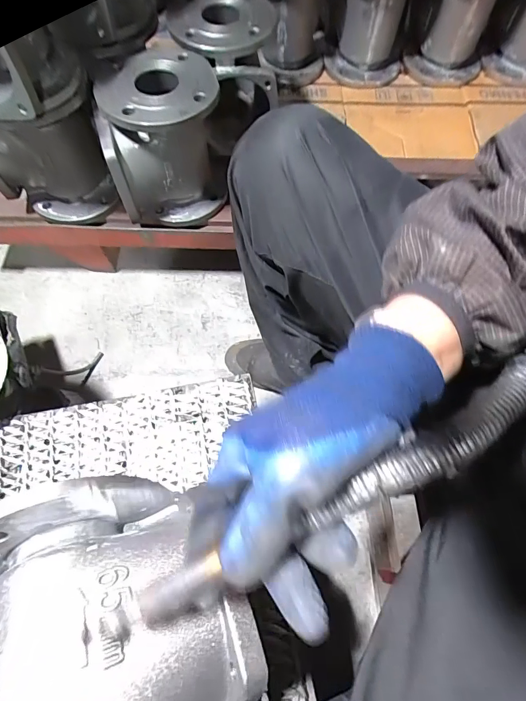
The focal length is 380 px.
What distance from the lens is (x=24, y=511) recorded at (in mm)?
264

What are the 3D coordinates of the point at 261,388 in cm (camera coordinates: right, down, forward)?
(-0.3, 6.9, 69.6)

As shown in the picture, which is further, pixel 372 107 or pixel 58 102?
pixel 372 107

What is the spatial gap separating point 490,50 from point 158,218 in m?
0.845

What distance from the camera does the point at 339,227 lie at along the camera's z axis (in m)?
0.318

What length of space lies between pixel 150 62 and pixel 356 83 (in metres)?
0.554

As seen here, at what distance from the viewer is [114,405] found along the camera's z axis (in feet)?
1.537

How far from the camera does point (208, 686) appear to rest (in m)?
0.246

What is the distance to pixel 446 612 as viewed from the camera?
0.266 m

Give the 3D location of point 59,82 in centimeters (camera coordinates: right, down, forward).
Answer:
(-27.9, -36.8, 51.7)

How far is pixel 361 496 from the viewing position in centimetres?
18.9

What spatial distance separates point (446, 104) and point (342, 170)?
2.472ft

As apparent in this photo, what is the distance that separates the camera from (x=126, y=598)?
252mm

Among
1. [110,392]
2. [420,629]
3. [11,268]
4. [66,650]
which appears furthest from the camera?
[11,268]

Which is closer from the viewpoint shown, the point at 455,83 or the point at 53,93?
the point at 53,93

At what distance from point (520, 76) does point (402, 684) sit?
3.767 ft

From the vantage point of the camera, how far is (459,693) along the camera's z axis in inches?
9.27

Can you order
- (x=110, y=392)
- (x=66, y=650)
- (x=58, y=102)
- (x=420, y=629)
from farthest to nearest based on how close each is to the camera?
(x=110, y=392) > (x=58, y=102) > (x=420, y=629) > (x=66, y=650)

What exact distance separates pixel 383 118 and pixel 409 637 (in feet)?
3.089

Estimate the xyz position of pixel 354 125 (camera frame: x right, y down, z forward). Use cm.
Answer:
(20.5, -50.6, 84.6)

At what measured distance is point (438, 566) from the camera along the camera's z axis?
0.931 feet

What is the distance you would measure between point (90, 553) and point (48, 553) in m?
0.029

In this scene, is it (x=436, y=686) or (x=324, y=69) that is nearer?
(x=436, y=686)
